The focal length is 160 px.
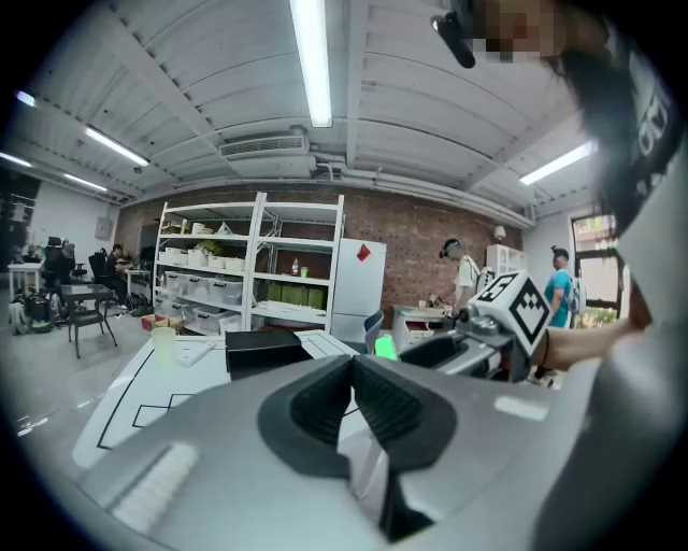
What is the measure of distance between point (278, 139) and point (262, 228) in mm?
1319

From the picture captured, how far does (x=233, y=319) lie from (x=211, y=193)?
2523 mm

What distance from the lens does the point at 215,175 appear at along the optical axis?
8.397ft

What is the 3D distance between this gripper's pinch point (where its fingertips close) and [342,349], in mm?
638

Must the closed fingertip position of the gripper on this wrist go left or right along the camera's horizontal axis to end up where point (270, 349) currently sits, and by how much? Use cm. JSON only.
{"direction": "left", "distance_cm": 24.8}

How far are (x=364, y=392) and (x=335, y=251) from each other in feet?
5.635

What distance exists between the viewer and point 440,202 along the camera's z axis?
247.6 centimetres

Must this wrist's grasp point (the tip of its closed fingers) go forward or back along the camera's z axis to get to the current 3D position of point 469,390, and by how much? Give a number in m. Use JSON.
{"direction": "back", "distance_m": 0.061}

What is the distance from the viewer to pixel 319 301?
1.994 m

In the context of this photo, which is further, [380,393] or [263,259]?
[263,259]

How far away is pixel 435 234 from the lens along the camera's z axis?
2.468 m

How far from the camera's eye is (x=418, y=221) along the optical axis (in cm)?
246.3

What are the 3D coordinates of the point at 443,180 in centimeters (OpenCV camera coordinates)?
(169.1, -166.1, 236.2)

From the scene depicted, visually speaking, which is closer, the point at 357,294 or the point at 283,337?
the point at 283,337

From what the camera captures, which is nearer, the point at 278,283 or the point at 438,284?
the point at 278,283

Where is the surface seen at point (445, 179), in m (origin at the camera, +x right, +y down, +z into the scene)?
(1.709, -1.661, 2.319)

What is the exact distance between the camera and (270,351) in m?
0.457

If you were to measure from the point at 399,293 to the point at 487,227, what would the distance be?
7.415 feet

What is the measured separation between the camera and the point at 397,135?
1631 mm

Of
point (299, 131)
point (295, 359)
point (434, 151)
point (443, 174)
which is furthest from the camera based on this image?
point (443, 174)

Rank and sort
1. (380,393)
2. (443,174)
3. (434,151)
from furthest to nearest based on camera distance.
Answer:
(443,174) > (434,151) > (380,393)

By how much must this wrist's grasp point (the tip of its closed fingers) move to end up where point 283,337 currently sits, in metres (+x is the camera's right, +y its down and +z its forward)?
(-0.240, 0.175, 0.440)

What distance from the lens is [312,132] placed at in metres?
1.718

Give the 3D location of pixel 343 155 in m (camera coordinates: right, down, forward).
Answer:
(-0.050, -1.813, 2.138)

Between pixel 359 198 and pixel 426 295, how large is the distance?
188.8 centimetres

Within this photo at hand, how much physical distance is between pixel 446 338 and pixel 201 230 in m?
2.849

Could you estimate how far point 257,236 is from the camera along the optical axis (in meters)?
1.752
